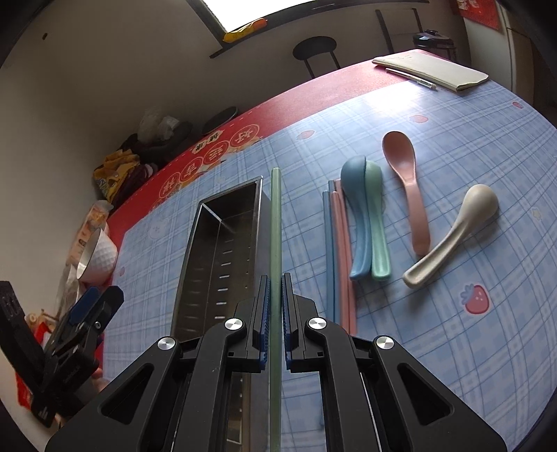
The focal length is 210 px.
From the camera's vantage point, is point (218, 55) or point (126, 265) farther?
point (218, 55)

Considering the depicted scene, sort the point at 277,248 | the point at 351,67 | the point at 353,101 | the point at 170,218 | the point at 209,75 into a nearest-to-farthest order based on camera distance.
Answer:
the point at 277,248 < the point at 353,101 < the point at 170,218 < the point at 351,67 < the point at 209,75

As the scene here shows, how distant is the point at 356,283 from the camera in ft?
0.548

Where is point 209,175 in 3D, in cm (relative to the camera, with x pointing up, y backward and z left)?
(10.9, -39.2, 12.6)

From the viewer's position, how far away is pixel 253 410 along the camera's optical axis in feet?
0.365

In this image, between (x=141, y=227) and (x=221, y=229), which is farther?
(x=141, y=227)

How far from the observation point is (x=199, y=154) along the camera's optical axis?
0.481 meters

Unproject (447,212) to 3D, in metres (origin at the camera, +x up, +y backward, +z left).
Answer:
(0.018, -0.153, -0.162)

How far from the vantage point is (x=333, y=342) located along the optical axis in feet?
0.214

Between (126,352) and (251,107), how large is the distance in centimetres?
126.2

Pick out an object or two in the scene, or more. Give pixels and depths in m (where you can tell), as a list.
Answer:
- blue spoon [354, 194]: 0.196 m
- beige spoon [460, 223]
- long steel utensil holder [216, 243]: 0.272 m
- pink spoon [404, 163]: 0.189 m
- green spoon [378, 215]: 0.182 m

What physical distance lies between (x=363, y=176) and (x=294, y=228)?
0.090 metres

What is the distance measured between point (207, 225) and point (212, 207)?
1.01 inches

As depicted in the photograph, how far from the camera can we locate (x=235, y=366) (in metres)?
0.064

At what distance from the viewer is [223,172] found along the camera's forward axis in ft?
1.200

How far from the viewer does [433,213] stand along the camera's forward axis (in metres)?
0.160

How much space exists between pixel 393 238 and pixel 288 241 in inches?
4.16

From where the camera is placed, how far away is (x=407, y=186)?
0.550ft
